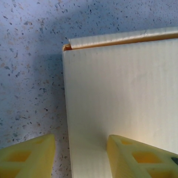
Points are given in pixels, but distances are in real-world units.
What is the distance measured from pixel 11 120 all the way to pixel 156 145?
103 millimetres

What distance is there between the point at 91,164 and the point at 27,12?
0.392ft

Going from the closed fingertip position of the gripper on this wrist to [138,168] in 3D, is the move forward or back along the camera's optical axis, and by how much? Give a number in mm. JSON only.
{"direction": "back", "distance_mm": 37}

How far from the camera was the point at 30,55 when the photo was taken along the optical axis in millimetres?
104

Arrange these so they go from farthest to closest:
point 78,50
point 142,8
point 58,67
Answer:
point 142,8, point 58,67, point 78,50

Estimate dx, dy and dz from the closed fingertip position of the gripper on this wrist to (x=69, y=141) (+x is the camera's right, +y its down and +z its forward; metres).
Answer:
(-0.009, 0.003, 0.007)

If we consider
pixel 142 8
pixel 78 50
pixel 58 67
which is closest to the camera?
pixel 78 50

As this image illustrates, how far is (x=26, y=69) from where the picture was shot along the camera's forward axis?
0.334ft

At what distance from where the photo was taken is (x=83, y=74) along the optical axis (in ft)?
0.315

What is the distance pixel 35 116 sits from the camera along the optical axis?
0.105m

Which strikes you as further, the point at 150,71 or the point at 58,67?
the point at 58,67

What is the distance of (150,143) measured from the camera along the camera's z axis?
0.338 feet

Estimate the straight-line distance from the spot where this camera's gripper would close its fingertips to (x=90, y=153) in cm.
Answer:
1.5

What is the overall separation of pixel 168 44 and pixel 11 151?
0.112 metres

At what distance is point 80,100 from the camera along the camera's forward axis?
9.8 cm

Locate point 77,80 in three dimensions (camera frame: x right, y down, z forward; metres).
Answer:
(-0.008, -0.006, 0.096)

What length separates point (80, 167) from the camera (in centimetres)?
10.2

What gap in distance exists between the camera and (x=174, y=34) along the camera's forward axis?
10.0cm

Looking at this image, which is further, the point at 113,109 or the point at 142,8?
the point at 142,8

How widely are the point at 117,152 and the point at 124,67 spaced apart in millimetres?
54

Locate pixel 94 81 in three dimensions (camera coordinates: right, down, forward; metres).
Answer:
(0.003, -0.005, 0.097)

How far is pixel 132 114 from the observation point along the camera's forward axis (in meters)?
0.102

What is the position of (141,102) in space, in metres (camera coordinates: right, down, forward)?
(0.036, 0.009, 0.102)

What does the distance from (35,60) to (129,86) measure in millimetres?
71

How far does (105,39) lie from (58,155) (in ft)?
0.318

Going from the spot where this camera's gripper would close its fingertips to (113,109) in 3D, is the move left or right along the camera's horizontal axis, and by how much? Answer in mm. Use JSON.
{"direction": "right", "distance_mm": 21}

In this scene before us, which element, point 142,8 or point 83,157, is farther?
point 142,8
